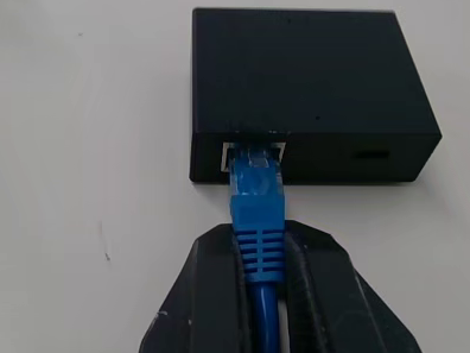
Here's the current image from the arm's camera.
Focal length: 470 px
Operator: Before I do anything, I need to know how wide the small black box is.
Robot: 0.054 metres
Operator: How far is the small black box from where the picture was taken?
Robot: 0.106 metres
